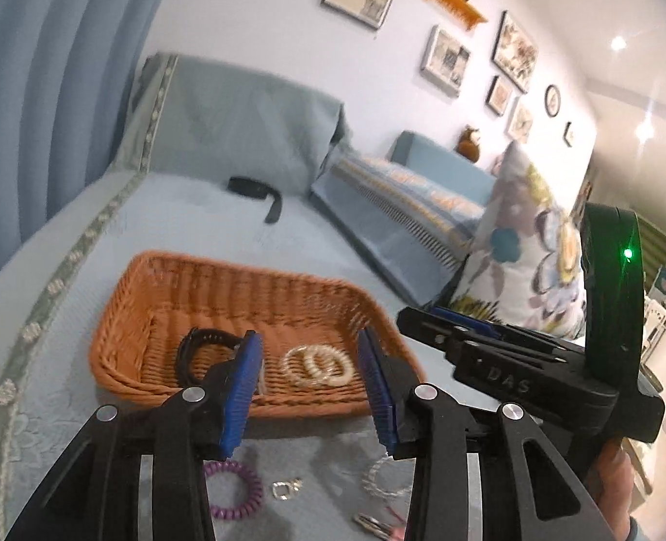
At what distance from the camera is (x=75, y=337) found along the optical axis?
0.702ft

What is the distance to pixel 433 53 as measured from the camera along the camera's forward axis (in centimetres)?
118.4

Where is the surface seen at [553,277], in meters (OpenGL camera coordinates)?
(0.449, -0.016, -0.485)

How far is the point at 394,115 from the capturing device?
1.323 metres

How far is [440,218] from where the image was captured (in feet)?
2.110

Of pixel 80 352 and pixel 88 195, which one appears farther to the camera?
pixel 88 195

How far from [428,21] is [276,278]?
160.9 centimetres

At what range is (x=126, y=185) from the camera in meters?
0.647

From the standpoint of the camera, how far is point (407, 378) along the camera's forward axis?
0.089 metres

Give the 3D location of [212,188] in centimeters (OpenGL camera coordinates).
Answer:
(-37.7, 25.8, -86.1)

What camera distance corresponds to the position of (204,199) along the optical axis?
2.386 feet

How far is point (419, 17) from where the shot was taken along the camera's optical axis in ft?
3.502

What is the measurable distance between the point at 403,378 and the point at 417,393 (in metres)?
0.012

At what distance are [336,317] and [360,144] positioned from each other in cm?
117.2

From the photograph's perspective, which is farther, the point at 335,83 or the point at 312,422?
the point at 335,83

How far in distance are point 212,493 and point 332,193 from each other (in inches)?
37.85

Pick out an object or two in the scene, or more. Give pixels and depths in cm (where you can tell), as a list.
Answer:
- sofa cover [68,407]
- wicker basket [127,330]: 21.3 cm

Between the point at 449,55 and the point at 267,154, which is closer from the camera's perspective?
the point at 267,154
